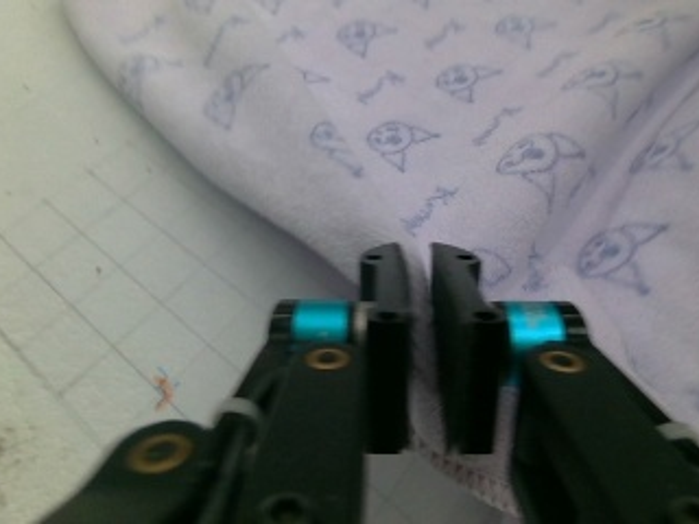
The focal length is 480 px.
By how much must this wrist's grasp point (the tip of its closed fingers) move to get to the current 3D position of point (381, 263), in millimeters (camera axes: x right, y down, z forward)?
(-8, -7, -11)

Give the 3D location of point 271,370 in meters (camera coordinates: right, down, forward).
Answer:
(-0.012, 0.017, 0.075)

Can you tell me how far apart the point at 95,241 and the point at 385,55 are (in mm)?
144

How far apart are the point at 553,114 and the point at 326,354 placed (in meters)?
0.158

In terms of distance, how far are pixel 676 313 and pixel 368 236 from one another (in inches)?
4.15

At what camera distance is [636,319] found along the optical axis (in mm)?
150

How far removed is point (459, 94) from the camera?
20.0cm

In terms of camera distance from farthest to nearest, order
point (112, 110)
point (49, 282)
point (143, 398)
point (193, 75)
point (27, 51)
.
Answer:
point (27, 51)
point (112, 110)
point (193, 75)
point (49, 282)
point (143, 398)

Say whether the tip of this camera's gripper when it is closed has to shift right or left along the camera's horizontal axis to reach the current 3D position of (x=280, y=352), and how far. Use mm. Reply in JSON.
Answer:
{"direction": "left", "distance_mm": 26}

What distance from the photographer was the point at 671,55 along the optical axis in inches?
7.96

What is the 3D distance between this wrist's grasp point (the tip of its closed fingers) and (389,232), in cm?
2.3

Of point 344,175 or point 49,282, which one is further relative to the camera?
point 49,282

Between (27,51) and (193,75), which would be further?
(27,51)

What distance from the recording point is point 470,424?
0.082 m

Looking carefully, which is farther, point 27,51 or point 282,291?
point 27,51

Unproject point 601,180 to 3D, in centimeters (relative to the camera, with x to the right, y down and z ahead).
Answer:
(9.8, -3.2, 18.0)

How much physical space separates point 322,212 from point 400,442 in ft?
0.264

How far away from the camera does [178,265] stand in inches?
6.71

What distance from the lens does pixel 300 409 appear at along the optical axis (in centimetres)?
5.9

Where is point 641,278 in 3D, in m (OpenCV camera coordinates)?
(0.102, 0.006, 0.160)

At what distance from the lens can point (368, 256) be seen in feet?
0.356

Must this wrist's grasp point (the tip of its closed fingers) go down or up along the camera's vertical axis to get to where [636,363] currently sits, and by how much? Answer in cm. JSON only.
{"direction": "down", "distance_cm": 2.3}

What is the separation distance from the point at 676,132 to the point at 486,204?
3.92 inches

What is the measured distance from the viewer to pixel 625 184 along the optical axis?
7.19 inches

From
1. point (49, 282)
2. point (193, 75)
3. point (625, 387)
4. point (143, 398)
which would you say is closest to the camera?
point (625, 387)

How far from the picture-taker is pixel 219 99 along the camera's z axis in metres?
0.184

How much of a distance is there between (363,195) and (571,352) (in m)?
0.083
